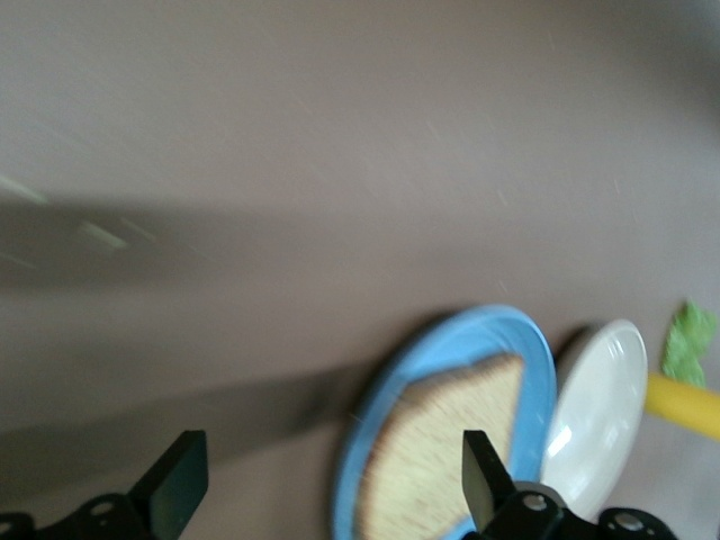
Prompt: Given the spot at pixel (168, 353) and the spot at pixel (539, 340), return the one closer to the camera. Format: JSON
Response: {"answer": "spot at pixel (168, 353)"}

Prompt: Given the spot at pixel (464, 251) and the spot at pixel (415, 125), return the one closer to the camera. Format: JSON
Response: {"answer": "spot at pixel (415, 125)"}

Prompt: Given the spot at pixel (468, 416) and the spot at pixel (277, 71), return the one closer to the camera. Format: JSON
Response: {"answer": "spot at pixel (277, 71)"}

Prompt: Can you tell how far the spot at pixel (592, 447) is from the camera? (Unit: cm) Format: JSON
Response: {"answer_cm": 44.6}

